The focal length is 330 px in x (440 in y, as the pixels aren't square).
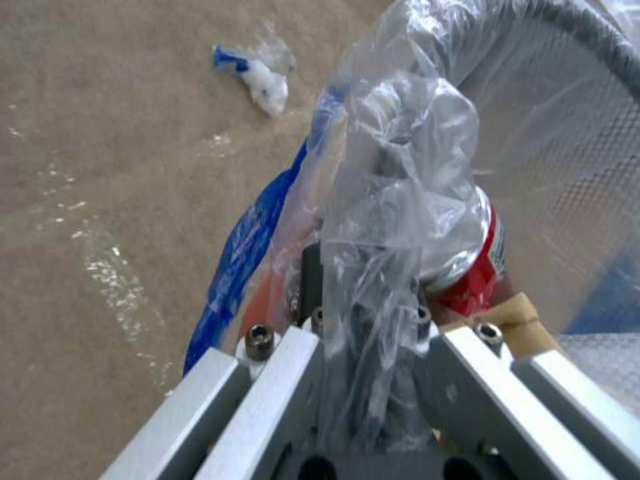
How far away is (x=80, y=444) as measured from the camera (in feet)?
1.063

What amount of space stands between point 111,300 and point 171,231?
0.110m

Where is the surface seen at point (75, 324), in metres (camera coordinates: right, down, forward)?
(-0.283, 0.074, 0.371)

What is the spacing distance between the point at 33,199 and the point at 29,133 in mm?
94

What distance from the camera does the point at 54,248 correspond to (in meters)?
0.401

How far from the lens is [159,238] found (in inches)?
18.40

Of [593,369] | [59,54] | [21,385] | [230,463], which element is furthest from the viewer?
[59,54]

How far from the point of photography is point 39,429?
31.7cm

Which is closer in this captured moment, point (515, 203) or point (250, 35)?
point (515, 203)

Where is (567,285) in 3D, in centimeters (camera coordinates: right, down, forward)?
(15.1, 2.1, 19.8)

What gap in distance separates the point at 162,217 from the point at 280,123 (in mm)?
326

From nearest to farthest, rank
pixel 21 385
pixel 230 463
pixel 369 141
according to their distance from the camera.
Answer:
1. pixel 230 463
2. pixel 369 141
3. pixel 21 385

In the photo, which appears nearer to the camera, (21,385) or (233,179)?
(21,385)

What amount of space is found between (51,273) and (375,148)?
44.7cm

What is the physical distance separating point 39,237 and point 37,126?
155 mm

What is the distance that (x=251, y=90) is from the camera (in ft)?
2.296

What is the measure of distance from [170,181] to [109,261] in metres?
0.140

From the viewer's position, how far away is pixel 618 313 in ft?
0.630

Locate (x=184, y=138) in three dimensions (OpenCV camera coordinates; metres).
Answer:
(-0.243, -0.135, 0.579)

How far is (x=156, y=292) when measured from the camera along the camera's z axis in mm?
429

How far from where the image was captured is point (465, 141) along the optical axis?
113 millimetres

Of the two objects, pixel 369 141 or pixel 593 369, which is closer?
pixel 369 141

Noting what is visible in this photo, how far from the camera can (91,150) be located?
488mm
